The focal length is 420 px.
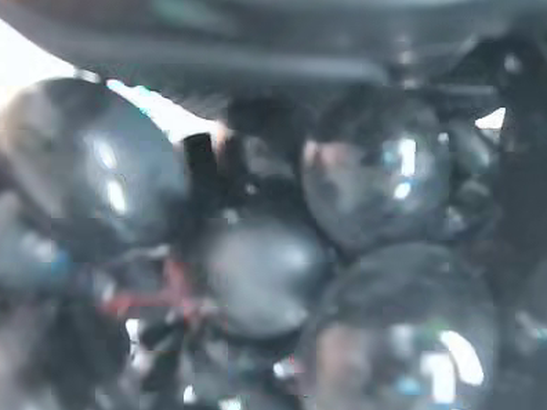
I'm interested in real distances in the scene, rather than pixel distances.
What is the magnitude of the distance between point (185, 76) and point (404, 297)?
1.89 inches

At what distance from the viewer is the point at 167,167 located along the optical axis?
7.4cm

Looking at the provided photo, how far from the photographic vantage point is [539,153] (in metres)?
0.068

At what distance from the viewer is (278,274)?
7.1 centimetres

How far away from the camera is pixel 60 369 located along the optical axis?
0.071 metres

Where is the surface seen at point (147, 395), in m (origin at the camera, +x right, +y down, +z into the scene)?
(-0.023, 0.035, 0.079)

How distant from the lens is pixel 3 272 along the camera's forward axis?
0.243 ft

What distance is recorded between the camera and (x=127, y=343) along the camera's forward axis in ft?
0.269

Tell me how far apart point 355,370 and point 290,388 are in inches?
0.80

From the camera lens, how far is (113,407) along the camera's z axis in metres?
0.075

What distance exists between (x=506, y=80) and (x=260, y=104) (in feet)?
0.140

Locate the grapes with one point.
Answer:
(358, 308)

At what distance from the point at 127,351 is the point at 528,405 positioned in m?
0.072

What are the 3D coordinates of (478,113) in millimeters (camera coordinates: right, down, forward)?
(36, -16, 72)

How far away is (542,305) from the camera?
0.222 ft

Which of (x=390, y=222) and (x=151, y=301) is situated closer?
(x=390, y=222)
